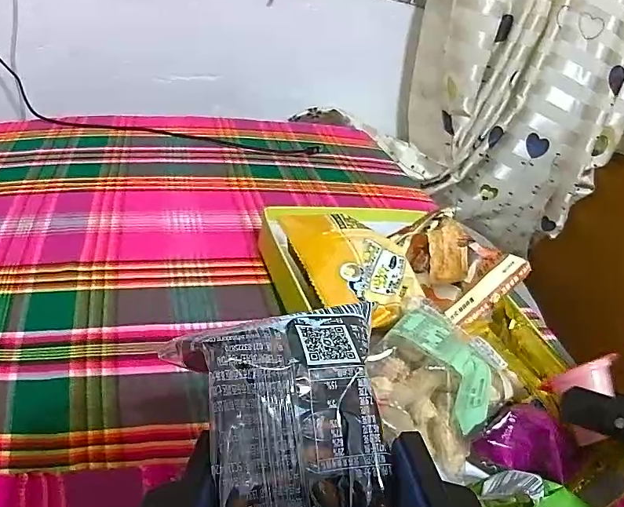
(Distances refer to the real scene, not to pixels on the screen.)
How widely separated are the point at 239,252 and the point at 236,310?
6.7 cm

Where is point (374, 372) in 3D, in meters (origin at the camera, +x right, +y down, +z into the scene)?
(0.029, 0.054, 0.217)

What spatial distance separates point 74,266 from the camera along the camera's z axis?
0.312 m

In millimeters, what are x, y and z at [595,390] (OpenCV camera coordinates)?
(143, 64, 206)

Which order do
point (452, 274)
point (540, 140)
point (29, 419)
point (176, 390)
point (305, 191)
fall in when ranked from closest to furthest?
point (29, 419) < point (176, 390) < point (452, 274) < point (305, 191) < point (540, 140)

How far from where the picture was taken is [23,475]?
180mm

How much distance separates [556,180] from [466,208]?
202 millimetres

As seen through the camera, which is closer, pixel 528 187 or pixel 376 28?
pixel 376 28

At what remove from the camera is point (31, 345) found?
0.808 feet

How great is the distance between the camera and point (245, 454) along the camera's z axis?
9.8 centimetres

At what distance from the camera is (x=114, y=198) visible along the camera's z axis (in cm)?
39.9

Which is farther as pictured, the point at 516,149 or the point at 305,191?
the point at 516,149

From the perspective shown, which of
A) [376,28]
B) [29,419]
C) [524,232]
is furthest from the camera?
[524,232]

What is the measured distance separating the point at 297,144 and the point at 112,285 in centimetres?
34.5

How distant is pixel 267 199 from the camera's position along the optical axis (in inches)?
17.66

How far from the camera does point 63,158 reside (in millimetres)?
453

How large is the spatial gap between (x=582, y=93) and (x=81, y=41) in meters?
0.875

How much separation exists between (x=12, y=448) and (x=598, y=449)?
0.310 meters

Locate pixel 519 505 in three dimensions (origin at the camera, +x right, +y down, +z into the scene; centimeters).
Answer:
(8.8, 10.2, 16.9)

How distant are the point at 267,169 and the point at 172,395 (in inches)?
12.30

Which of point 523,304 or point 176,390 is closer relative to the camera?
point 176,390

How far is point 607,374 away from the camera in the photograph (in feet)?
0.681

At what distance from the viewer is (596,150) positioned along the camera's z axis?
85.4 cm
